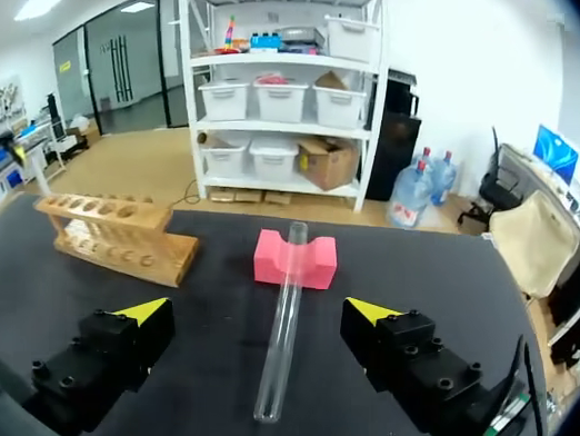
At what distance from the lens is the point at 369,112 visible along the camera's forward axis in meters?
1.391

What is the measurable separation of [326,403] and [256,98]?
153.4cm

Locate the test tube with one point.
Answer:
(282, 320)

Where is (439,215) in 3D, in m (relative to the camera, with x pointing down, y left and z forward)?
(-0.024, -1.267, 1.693)

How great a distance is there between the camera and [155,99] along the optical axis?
2.783 m

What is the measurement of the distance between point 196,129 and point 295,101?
637 millimetres

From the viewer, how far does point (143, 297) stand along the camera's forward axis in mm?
206

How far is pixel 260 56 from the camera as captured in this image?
105.1cm

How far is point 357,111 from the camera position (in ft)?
4.005

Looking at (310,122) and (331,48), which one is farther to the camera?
(310,122)

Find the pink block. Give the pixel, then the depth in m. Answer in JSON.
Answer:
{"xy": [320, 263], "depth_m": 0.222}

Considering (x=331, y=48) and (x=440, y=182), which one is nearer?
(x=331, y=48)

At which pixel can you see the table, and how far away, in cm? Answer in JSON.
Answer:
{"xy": [209, 293], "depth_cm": 22.5}

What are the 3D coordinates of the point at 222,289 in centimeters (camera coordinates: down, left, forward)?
(7.6, 6.9, 23.1)

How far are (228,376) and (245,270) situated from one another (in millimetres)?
121

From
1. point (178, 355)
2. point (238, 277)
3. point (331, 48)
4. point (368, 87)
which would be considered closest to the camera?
point (178, 355)

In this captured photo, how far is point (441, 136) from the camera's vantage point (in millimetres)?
1719

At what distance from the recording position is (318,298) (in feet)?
0.767

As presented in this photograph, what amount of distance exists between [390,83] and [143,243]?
5.833 feet

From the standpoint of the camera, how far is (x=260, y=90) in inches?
45.65
